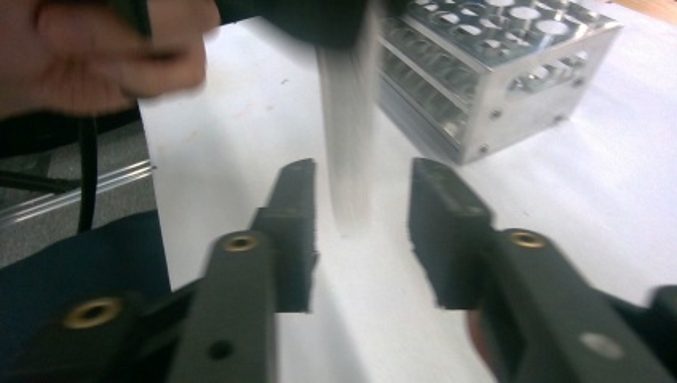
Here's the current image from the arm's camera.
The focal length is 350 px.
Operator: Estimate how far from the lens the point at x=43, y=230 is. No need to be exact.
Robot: Around 108 cm.
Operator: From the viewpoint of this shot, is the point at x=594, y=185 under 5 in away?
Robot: No
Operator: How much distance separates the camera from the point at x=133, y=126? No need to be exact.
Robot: About 130 cm.
